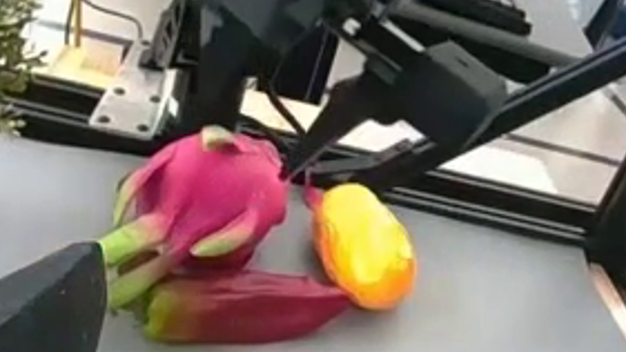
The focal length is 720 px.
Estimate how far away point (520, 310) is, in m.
0.517
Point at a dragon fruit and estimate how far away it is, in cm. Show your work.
Position in the image: (199, 210)
Opposite edges: (167, 148), (207, 267)
Size in pixels = √((207 − 167)² + (267 − 148)²) = 126 px
Physical size ≈ 7.7 cm
Depth = focal length × physical size / size in pixels = 720 × 7.7 / 126 = 44.0 cm
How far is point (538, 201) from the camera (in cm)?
63.1
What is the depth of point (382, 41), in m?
0.309
